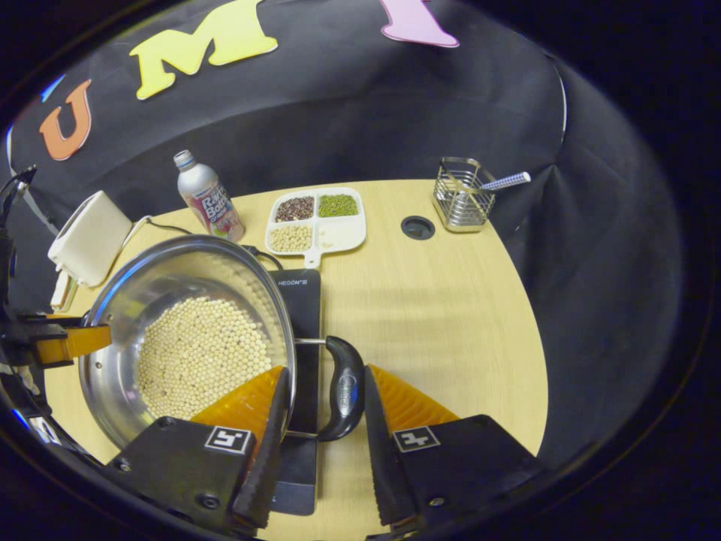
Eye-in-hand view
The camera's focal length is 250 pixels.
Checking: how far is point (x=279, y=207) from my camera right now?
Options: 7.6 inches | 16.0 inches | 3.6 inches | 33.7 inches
16.0 inches
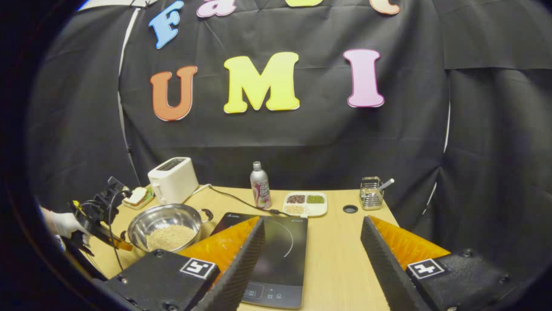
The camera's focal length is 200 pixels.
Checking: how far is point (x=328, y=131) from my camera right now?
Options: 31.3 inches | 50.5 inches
31.3 inches
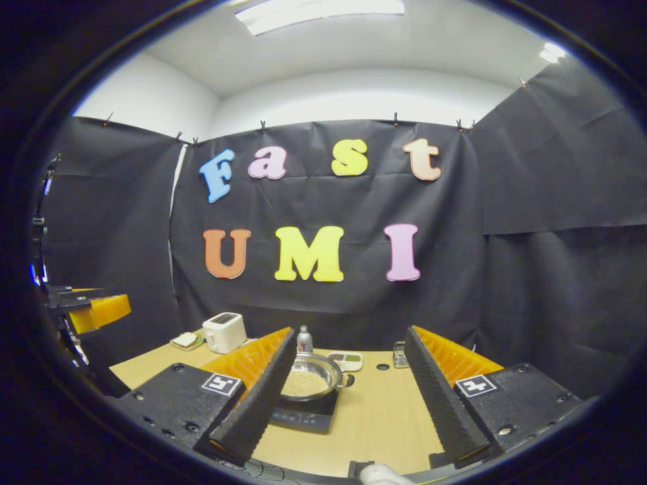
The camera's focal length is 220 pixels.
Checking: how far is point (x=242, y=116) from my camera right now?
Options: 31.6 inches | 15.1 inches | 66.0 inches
66.0 inches
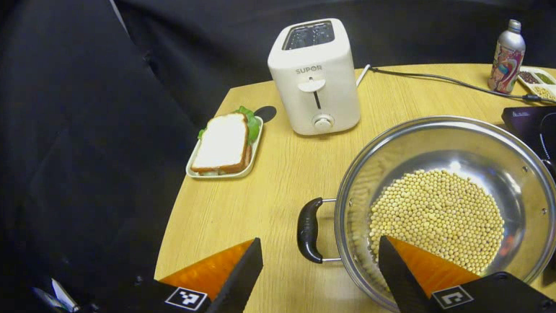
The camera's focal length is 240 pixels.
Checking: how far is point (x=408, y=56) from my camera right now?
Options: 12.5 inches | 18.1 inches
18.1 inches
